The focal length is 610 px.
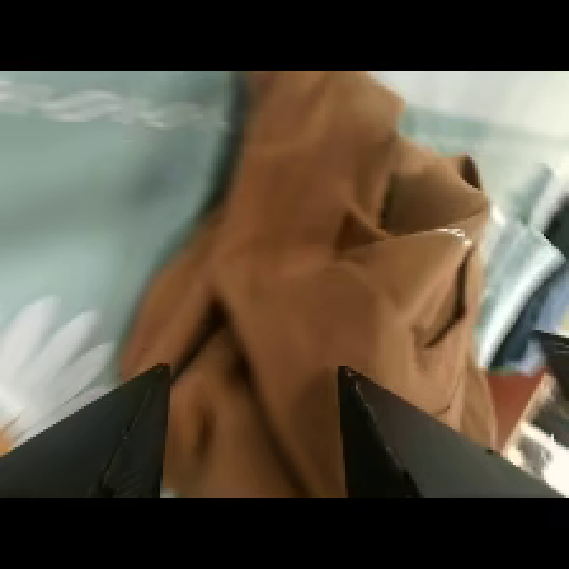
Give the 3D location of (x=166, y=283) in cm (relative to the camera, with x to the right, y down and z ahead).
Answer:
(-3.6, -0.4, 22.1)

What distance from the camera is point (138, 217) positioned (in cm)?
19.9

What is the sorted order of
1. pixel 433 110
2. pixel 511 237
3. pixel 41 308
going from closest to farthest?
pixel 41 308 → pixel 433 110 → pixel 511 237

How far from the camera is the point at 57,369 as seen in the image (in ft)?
0.65

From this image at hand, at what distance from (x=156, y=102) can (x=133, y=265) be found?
5.5 cm

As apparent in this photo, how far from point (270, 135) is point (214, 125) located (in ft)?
0.07

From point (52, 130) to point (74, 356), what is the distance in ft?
0.25

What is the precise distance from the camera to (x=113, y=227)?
192 mm

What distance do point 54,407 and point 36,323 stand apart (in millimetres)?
37

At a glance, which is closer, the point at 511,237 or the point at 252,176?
the point at 252,176

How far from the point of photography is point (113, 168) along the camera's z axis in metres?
0.18

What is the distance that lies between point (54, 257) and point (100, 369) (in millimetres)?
53

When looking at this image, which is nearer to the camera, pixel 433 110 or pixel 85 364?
pixel 85 364

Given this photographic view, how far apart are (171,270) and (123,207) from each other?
0.04 m

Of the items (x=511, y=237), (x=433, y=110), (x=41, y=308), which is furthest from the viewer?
(x=511, y=237)

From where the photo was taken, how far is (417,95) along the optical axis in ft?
1.09

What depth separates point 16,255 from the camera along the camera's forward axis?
0.17 m

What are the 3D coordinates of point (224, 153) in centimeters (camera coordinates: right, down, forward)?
(-1.5, -5.1, 22.1)

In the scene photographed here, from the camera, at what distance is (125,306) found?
213mm

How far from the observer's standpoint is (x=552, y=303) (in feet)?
3.32

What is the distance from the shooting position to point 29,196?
163 millimetres

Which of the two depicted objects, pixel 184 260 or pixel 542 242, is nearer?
pixel 184 260

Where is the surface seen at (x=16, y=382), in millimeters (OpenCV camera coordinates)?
(-76, 27, 186)
